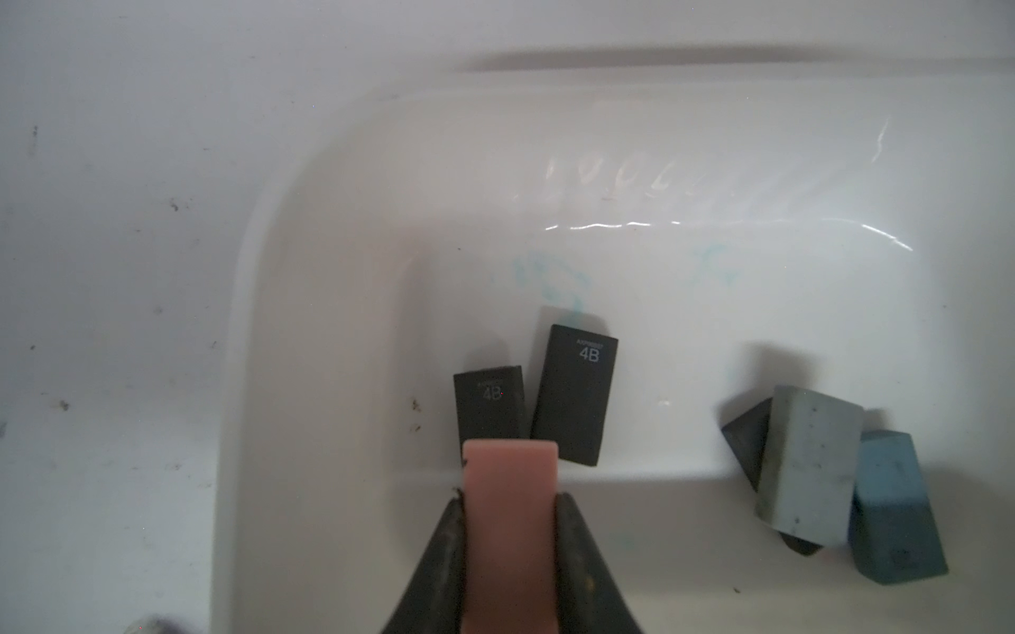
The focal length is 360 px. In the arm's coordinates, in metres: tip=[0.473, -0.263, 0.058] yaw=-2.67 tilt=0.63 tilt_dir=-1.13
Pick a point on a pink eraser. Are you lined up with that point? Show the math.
Pink eraser: pixel (510, 477)
Going straight down, the gripper lands at: (505, 511)
Gap right in the image ~ 0.001 m
Gap up in the image ~ 0.011 m
Image right, in the arm's axes = (cos(yaw), sin(yaw)) = (cos(-2.67), sin(-2.67)) = (-0.891, -0.454)
Image up, in the arm's axes = (-sin(yaw), cos(yaw)) = (0.454, -0.891)
Move = gap right * image right + gap up * image up = 0.001 * (-0.891, -0.454) + 0.011 * (0.454, -0.891) = (0.004, -0.010) m
Target = tip + move = (0.473, -0.263) + (0.004, -0.010) = (0.477, -0.273) m
Length of the move = sqrt(0.004**2 + (-0.010)**2) = 0.011 m
Lined up (within 0.02 m)? 0.011 < 0.02, so yes
